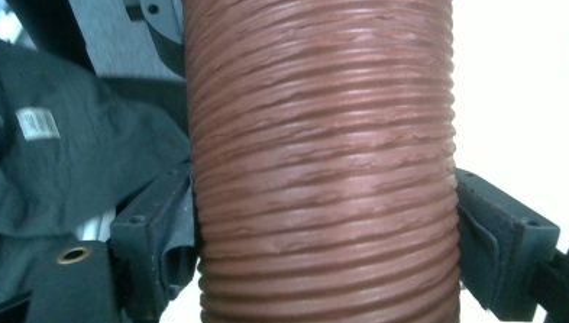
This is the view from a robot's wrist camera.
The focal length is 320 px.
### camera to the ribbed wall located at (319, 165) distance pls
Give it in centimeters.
5.9 cm

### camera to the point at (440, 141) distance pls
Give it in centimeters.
6.8 cm

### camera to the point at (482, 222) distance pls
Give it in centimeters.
7.3 cm

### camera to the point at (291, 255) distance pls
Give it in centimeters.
6.0 cm

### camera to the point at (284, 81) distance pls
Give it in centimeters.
6.1 cm

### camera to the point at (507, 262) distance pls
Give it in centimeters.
6.6 cm

